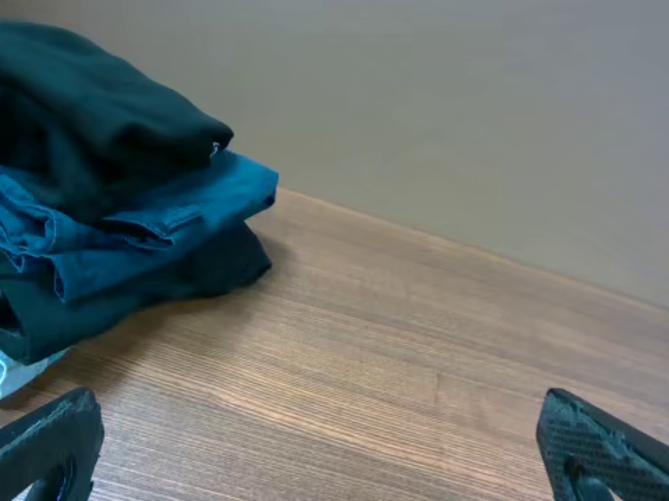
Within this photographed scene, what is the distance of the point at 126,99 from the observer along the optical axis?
281 mm

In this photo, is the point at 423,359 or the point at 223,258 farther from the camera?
the point at 423,359

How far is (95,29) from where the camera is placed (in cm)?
56.5

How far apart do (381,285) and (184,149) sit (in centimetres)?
24.7

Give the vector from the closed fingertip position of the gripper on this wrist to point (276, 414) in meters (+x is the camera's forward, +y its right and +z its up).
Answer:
(0.208, -0.036, -0.076)

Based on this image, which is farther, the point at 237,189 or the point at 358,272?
the point at 358,272

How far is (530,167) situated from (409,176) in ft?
0.490

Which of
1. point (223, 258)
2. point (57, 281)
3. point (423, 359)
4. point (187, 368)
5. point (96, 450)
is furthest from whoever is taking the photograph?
point (423, 359)

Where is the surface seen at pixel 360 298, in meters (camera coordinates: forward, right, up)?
(0.447, 0.025, -0.047)

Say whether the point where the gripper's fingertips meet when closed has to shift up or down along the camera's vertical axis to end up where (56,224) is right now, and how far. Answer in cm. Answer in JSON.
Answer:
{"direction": "up", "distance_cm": 4.8}

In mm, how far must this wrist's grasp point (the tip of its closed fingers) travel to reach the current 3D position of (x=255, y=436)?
212

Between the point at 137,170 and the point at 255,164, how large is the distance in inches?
5.60

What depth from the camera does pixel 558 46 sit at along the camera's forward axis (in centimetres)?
50.1

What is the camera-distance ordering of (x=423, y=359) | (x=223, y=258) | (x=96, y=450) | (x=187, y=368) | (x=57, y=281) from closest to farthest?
(x=96, y=450) → (x=57, y=281) → (x=187, y=368) → (x=223, y=258) → (x=423, y=359)

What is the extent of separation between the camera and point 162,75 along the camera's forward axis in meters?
0.581

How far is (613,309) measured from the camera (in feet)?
1.907

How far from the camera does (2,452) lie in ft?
0.214

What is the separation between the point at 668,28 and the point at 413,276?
37.2 cm

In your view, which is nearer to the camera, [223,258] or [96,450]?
[96,450]

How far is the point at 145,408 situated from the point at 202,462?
0.170 ft

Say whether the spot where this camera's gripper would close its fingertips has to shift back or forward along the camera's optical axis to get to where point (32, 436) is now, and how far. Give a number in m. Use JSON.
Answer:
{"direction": "back", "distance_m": 0.023}

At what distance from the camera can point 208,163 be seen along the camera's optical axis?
0.365 m

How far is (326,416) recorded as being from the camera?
0.312 m

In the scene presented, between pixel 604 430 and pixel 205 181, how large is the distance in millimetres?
319

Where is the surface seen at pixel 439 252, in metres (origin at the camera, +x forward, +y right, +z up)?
(0.582, 0.134, -0.003)

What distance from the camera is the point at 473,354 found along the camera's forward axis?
1.377 feet

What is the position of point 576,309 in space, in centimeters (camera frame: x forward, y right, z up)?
(55.2, 29.3, -7.2)
